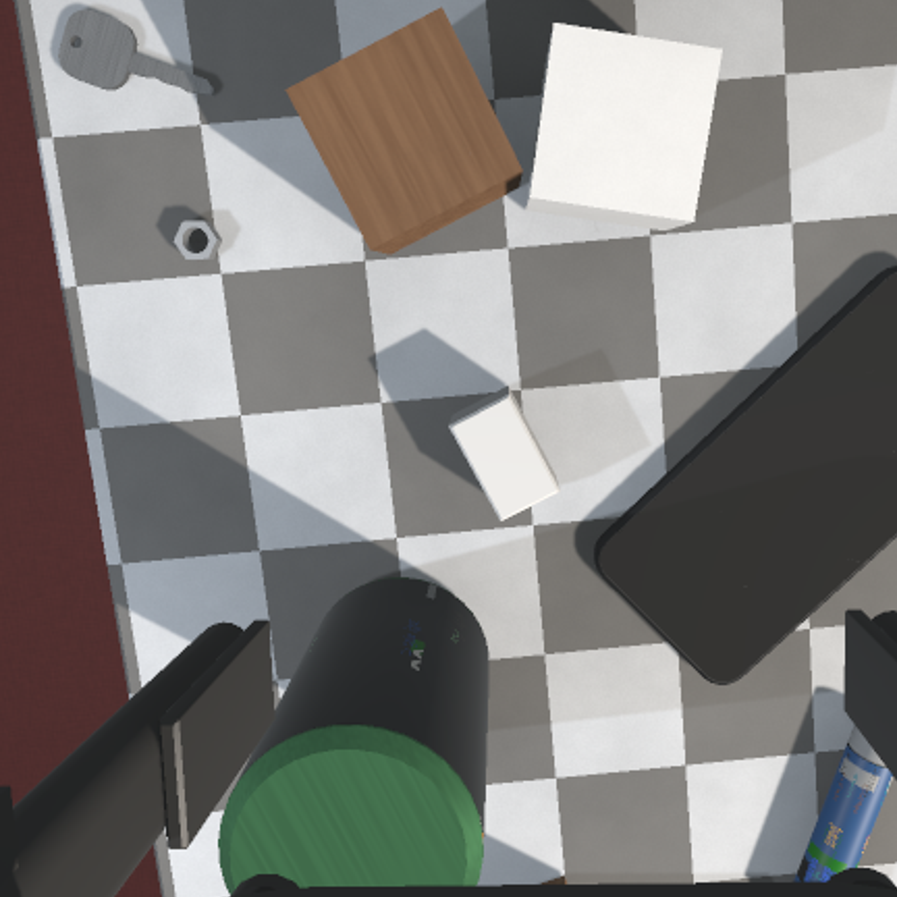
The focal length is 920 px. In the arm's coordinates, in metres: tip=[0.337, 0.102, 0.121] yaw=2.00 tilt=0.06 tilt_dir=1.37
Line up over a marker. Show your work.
Marker: at (846, 812)
Going straight down, the gripper lands at: (524, 441)
Error right in the picture ≈ 0.117 m
Error up in the picture ≈ -0.146 m
Picture right, in the arm's axes = (cos(yaw), sin(yaw)) = (cos(2.00), sin(2.00)) = (-0.416, 0.909)
Picture up, in the arm's axes = (-sin(yaw), cos(yaw)) = (-0.909, -0.416)
Move = error right · picture right + error up · picture up = 0.117 · (-0.416, 0.909) + (-0.146) · (-0.909, -0.416) = (0.084, 0.167) m
Target = tip + move = (0.337, 0.102) + (0.084, 0.167) = (0.421, 0.269) m
Distance to move = √(0.084² + 0.167²) = 0.187 m
Lined up before the move (within 0.02 m)? 0.187 ≥ 0.02, so no
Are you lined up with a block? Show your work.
Block: at (503, 453)
Going straight down, the gripper lands at: (524, 441)
Error right in the picture ≈ -0.006 m
Error up in the picture ≈ -0.004 m
Picture right, in the arm's axes = (cos(yaw), sin(yaw)) = (cos(2.00), sin(2.00)) = (-0.416, 0.909)
Picture up, in the arm's axes = (-sin(yaw), cos(yaw)) = (-0.909, -0.416)
Move = error right · picture right + error up · picture up = -0.006 · (-0.416, 0.909) + (-0.004) · (-0.909, -0.416) = (0.006, -0.004) m
Target = tip + move = (0.337, 0.102) + (0.006, -0.004) = (0.343, 0.098) m
Distance to move = √(0.006² + (-0.004)²) = 0.007 m
Lined up (within 0.02 m)? 0.007 < 0.02, so yes
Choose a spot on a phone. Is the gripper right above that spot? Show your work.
Phone: at (812, 476)
Going straight down, the gripper lands at: (524, 441)
Error right in the picture ≈ 0.104 m
Error up in the picture ≈ -0.019 m
Picture right, in the arm's axes = (cos(yaw), sin(yaw)) = (cos(2.00), sin(2.00)) = (-0.416, 0.909)
Picture up, in the arm's axes = (-sin(yaw), cos(yaw)) = (-0.909, -0.416)
Move = error right · picture right + error up · picture up = 0.104 · (-0.416, 0.909) + (-0.019) · (-0.909, -0.416) = (-0.026, 0.102) m
Target = tip + move = (0.337, 0.102) + (-0.026, 0.102) = (0.311, 0.204) m
Distance to move = √((-0.026)² + 0.102²) = 0.105 m
Lined up (within 0.02 m)? 0.105 ≥ 0.02, so no
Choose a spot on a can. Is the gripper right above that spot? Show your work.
Can: at (372, 750)
Going straight down, the gripper lands at: (524, 441)
Error right in the picture ≈ -0.041 m
Error up in the picture ≈ -0.057 m
Picture right, in the arm's axes = (cos(yaw), sin(yaw)) = (cos(2.00), sin(2.00)) = (-0.416, 0.909)
Picture up, in the arm's axes = (-sin(yaw), cos(yaw)) = (-0.909, -0.416)
Move = error right · picture right + error up · picture up = -0.041 · (-0.416, 0.909) + (-0.057) · (-0.909, -0.416) = (0.069, -0.014) m
Target = tip + move = (0.337, 0.102) + (0.069, -0.014) = (0.406, 0.088) m
Distance to move = √(0.069² + (-0.014)²) = 0.070 m
Lined up (within 0.02 m)? 0.070 ≥ 0.02, so no
